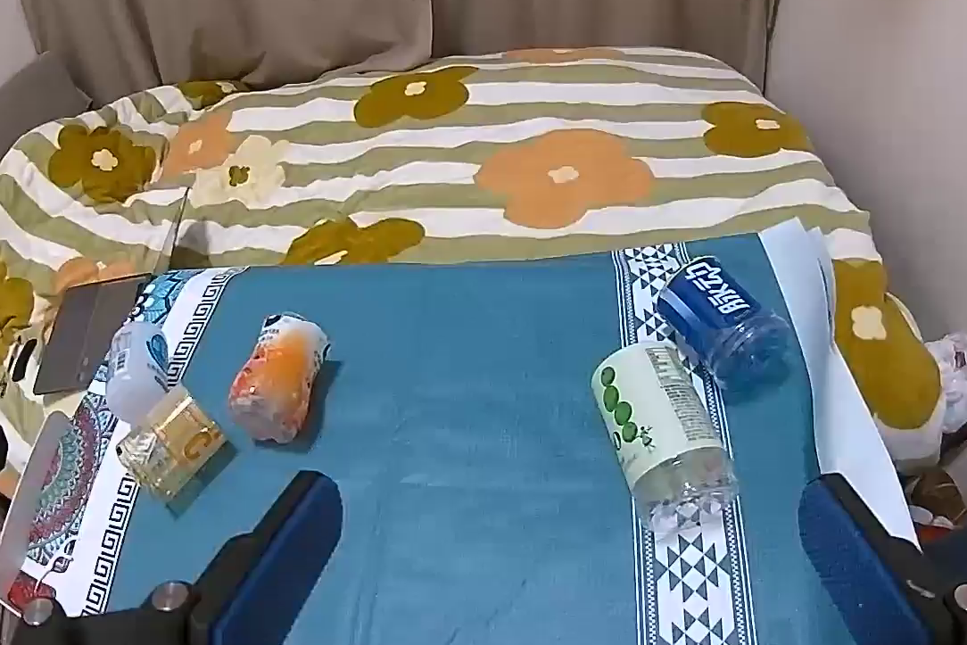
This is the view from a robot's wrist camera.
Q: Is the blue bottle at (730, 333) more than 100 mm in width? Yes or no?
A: No.
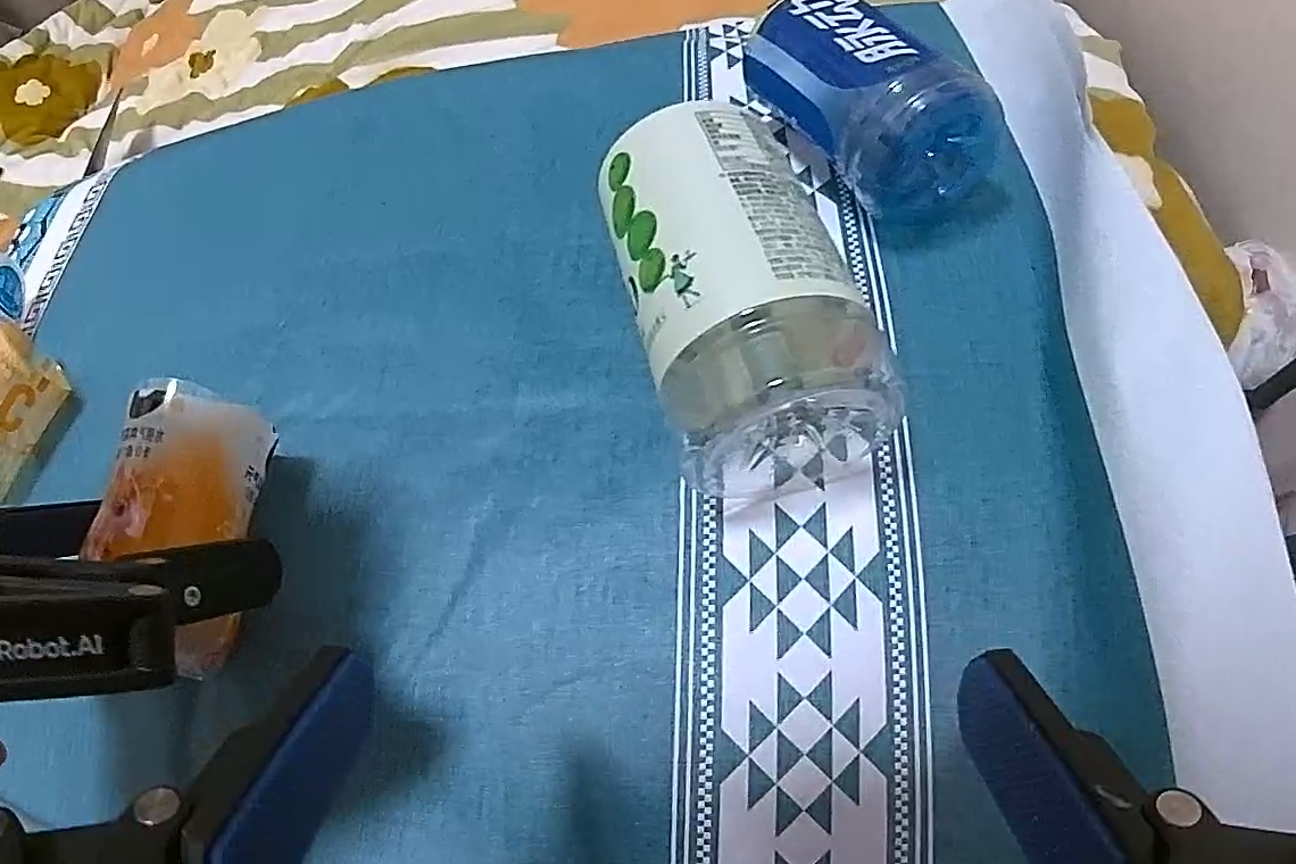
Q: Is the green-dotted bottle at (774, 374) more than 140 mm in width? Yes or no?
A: No.
